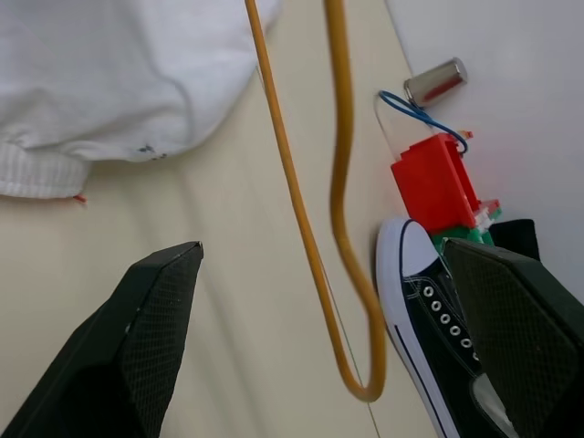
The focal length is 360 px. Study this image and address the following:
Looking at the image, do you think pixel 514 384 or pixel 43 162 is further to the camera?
pixel 43 162

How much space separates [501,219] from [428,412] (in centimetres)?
33.9

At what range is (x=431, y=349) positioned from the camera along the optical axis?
1.182 feet

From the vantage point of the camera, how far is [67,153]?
6.55 inches

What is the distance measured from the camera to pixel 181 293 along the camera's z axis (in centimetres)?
8.6

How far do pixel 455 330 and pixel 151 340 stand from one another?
372 mm

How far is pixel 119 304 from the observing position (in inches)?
2.56

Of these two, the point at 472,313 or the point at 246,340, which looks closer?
the point at 472,313

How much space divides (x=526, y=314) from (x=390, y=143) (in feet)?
1.497

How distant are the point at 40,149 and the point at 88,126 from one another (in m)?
0.023

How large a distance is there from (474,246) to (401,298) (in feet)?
0.916

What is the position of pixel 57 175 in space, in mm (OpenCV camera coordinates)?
(-109, -21, 170)

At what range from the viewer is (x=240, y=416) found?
22.8 centimetres

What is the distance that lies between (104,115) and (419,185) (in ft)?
1.241

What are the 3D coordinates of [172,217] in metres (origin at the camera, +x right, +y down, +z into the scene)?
(-0.074, -0.002, 0.230)

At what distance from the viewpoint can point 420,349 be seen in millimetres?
355

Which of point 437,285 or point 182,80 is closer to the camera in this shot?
point 182,80

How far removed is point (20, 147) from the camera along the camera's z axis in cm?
15.7

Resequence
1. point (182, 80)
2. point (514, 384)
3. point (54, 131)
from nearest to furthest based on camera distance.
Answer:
point (514, 384)
point (54, 131)
point (182, 80)

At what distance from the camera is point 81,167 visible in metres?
0.176

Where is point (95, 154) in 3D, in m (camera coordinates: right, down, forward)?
(-0.091, -0.031, 0.170)

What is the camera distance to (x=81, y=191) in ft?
0.631

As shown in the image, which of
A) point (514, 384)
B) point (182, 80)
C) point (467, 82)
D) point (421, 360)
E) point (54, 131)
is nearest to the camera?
point (514, 384)
